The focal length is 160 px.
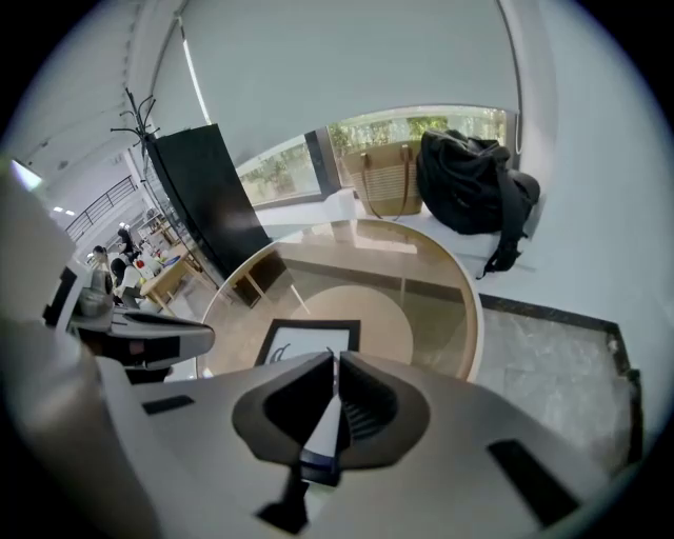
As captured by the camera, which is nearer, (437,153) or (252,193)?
(437,153)

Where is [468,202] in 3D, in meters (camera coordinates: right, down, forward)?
(0.357, -0.186, 0.343)

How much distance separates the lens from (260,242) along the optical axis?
3.050 ft

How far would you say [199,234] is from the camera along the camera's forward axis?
1.979ft

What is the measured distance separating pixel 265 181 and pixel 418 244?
1.582 meters

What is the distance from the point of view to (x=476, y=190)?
0.313m

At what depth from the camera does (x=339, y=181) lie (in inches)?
34.36

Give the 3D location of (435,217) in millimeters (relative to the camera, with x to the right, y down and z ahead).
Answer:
(337, -183, 482)

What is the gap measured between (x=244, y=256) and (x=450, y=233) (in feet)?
3.265

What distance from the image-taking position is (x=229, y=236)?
2.434ft

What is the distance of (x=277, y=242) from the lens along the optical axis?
51.3 centimetres

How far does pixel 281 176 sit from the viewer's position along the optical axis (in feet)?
4.193

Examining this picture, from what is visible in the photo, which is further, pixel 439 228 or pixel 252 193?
pixel 252 193

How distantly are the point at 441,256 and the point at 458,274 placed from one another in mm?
64

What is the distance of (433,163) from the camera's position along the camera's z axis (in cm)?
33.2

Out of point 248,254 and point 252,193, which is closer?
point 248,254

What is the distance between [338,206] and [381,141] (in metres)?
0.481
